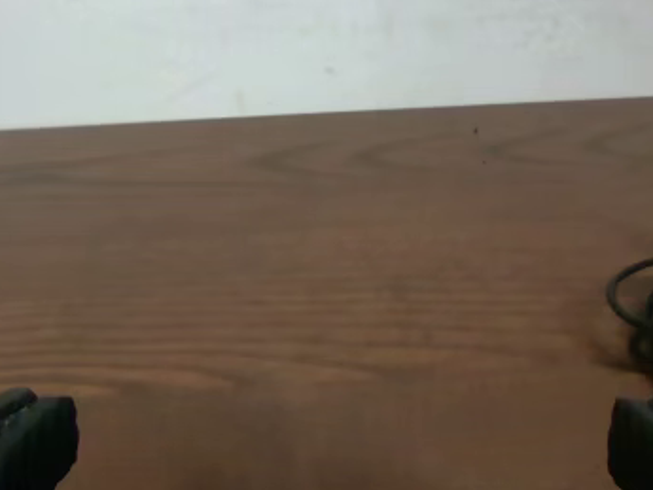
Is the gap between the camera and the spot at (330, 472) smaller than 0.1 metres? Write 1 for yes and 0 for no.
0

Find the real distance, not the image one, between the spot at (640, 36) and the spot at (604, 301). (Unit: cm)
Roughly 35.8 centimetres

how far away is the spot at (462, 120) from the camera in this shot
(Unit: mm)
Roughly 579 millimetres

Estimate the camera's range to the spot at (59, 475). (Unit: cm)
Roughly 10.2 centimetres

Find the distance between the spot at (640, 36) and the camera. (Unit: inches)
Roughly 23.0 inches

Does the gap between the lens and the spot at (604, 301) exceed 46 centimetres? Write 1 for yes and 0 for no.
0

